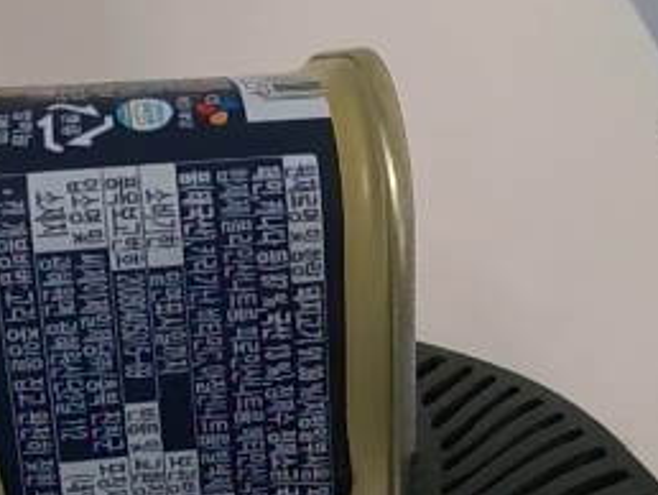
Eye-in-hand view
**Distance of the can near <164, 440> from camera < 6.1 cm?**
no

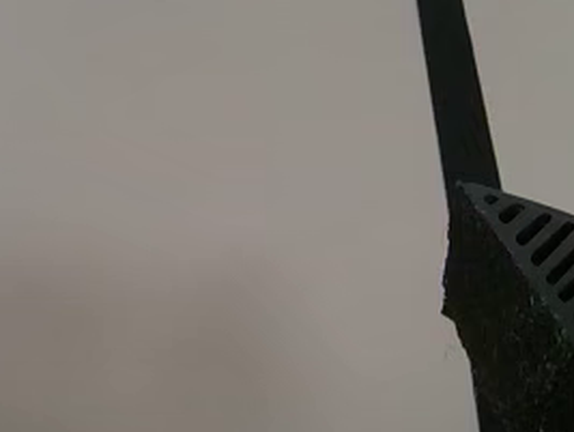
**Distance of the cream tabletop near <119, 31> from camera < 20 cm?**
no

